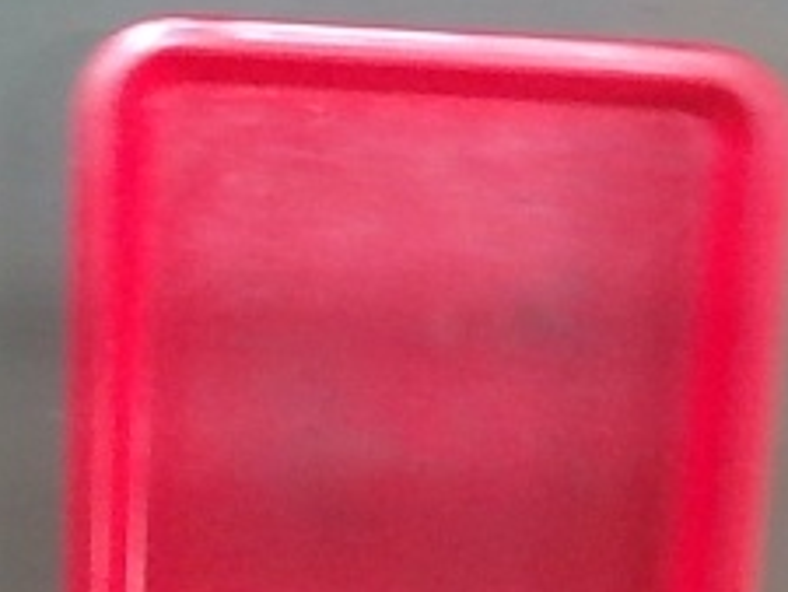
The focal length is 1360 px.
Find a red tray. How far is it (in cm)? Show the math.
Pixel: (429, 299)
Opposite edges: (71, 434), (763, 473)
Apparent size = √((763 - 71)² + (473 - 434)²) = 693 px
Physical size ≈ 26.4 cm
Distance = focal length · physical size / apparent size = 1360 · 26.4 / 693 = 51.8 cm
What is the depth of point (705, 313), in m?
0.532
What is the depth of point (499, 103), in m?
0.521
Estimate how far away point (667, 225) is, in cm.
52.9
